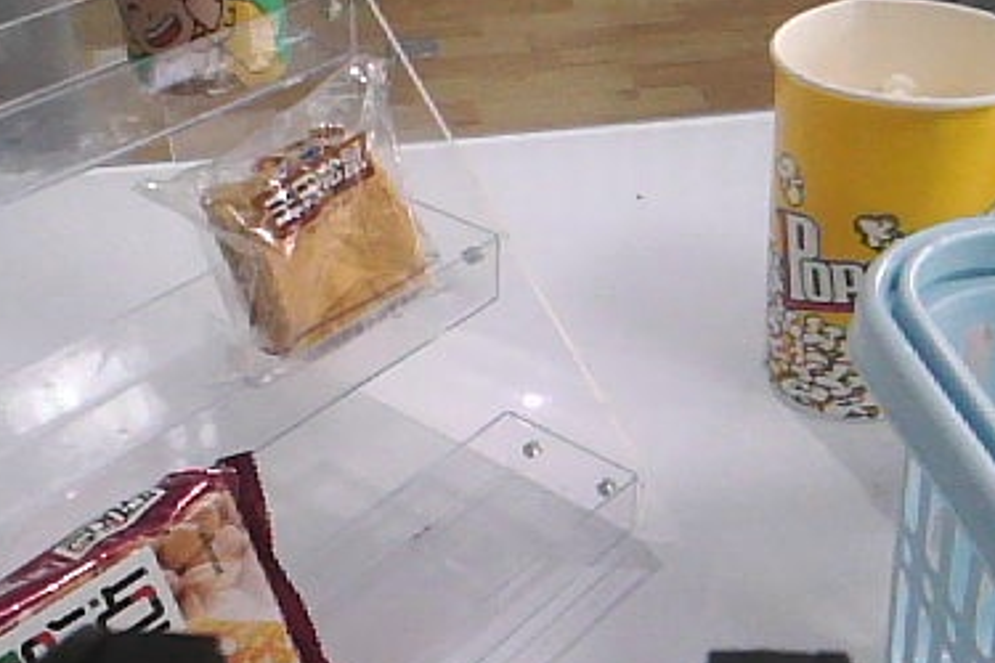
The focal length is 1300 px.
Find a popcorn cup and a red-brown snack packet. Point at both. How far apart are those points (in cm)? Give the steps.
Popcorn cup: at (895, 163), depth ≈ 55.8 cm
Red-brown snack packet: at (181, 560), depth ≈ 42.5 cm
Difference in the image plane ≈ 31.7 cm
Depth difference = 55.8 − 42.5 = 13.3 cm
Total distance = √(difference in the image plane² + depth difference²) = √(31.7² + 13.3²) = 34.4 cm
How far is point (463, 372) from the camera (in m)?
0.703
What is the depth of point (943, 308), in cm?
43.1
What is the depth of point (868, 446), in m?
0.641
